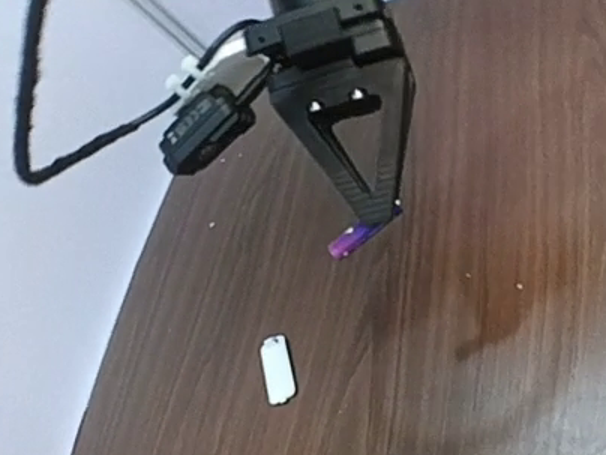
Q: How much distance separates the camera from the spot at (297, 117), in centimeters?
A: Roughly 23.7 centimeters.
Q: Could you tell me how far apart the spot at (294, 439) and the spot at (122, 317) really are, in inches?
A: Roughly 14.8 inches.
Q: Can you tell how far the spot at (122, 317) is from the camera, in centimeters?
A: Roughly 66.0 centimeters.
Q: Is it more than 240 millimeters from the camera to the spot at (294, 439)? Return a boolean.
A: True
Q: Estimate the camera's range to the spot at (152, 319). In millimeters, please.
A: Roughly 605 millimeters.
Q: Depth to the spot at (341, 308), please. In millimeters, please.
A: Roughly 415 millimeters.
